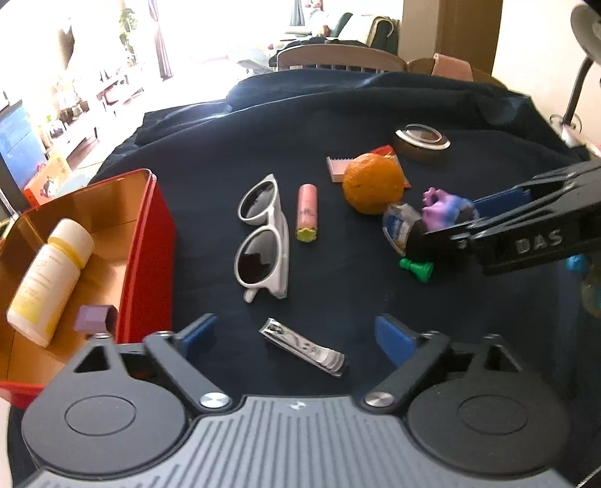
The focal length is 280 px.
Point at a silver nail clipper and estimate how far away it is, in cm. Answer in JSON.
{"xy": [304, 347], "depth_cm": 16.2}
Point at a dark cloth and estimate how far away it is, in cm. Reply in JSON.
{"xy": [338, 113], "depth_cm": 32.0}
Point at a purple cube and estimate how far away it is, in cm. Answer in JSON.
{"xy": [94, 317], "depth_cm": 15.9}
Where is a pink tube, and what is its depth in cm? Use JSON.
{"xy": [308, 211], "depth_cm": 23.1}
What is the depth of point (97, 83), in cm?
222.8
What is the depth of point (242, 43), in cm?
185.9
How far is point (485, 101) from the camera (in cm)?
34.1
